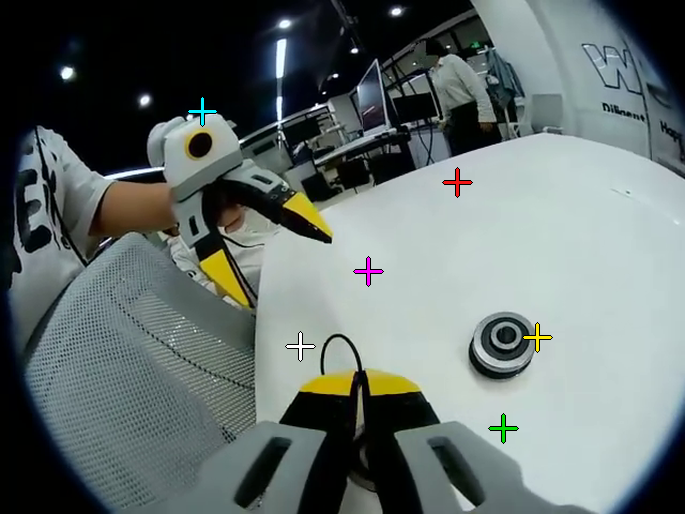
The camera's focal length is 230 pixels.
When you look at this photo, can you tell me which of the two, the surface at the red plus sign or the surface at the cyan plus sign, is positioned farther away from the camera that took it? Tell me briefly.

The surface at the cyan plus sign.

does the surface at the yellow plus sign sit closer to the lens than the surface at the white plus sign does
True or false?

true

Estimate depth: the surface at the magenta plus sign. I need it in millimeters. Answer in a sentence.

That's 248 mm.

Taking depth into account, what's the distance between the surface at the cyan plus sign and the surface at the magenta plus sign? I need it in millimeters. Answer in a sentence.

It's about 4492 mm.

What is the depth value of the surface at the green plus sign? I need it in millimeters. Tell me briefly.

76 mm or so.

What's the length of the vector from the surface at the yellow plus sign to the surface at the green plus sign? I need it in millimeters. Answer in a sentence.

That's roughly 66 mm.

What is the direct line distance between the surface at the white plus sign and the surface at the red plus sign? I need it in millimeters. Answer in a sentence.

It's about 385 mm.

